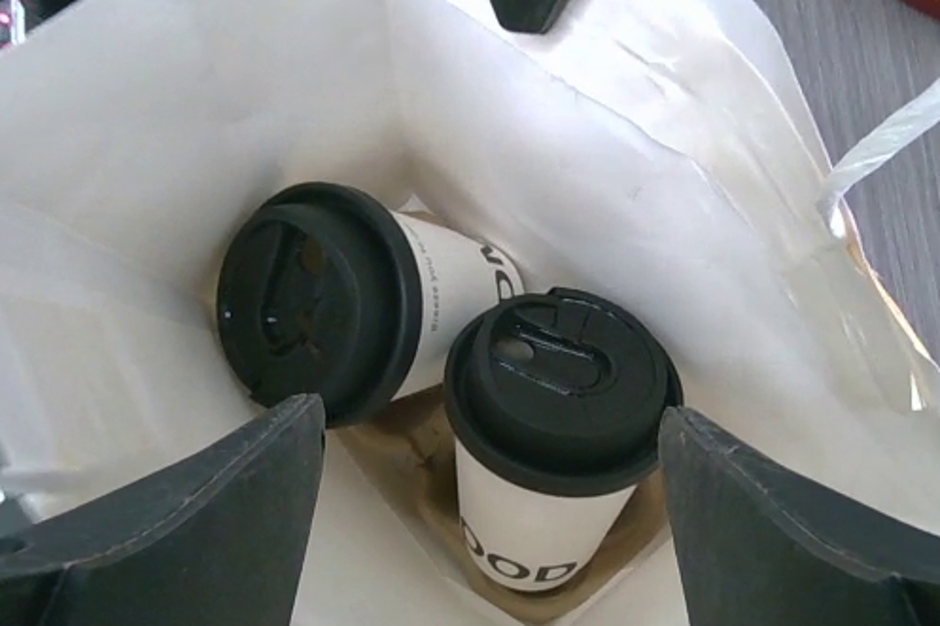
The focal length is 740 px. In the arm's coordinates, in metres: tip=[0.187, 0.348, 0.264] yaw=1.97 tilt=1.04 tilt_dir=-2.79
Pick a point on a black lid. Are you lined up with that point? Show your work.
Black lid: pixel (560, 386)
Spot straight below the gripper: (470, 437)
Offset right in the picture ≈ 0.030 m
Offset up in the picture ≈ 0.017 m
Picture right, in the arm's axes = (cos(yaw), sin(yaw)) = (cos(1.97), sin(1.97)) = (-0.389, 0.921)
Picture up, in the arm's axes = (-sin(yaw), cos(yaw)) = (-0.921, -0.389)
Move = offset right · picture right + offset up · picture up = 0.030 · (-0.389, 0.921) + 0.017 · (-0.921, -0.389) = (-0.027, 0.021) m
Goal = tip + move = (0.187, 0.348) + (-0.027, 0.021) = (0.160, 0.369) m
Distance to move = √((-0.027)² + 0.021²) = 0.034 m
Lined up (within 0.02 m)? 0.034 ≥ 0.02, so no
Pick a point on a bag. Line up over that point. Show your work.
Bag: pixel (632, 150)
Spot straight below the gripper: (470, 437)
Offset right in the picture ≈ 0.045 m
Offset up in the picture ≈ 0.082 m
Picture right, in the arm's axes = (cos(yaw), sin(yaw)) = (cos(1.97), sin(1.97)) = (-0.389, 0.921)
Picture up, in the arm's axes = (-sin(yaw), cos(yaw)) = (-0.921, -0.389)
Move = offset right · picture right + offset up · picture up = 0.045 · (-0.389, 0.921) + 0.082 · (-0.921, -0.389) = (-0.093, 0.010) m
Goal = tip + move = (0.187, 0.348) + (-0.093, 0.010) = (0.094, 0.358) m
Distance to move = √((-0.093)² + 0.010²) = 0.094 m
Lined up before the move (within 0.02 m)? 0.094 ≥ 0.02, so no
